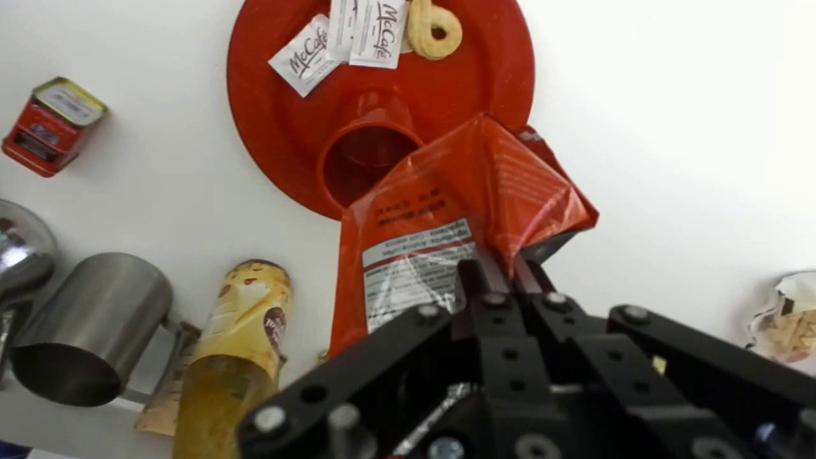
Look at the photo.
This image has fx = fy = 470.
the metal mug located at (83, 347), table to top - 12.6 cm
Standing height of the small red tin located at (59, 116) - 3.9 cm
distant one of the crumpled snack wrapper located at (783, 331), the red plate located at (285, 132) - the crumpled snack wrapper
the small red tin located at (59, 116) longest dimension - 8.2 cm
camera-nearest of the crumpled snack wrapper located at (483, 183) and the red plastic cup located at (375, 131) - the crumpled snack wrapper
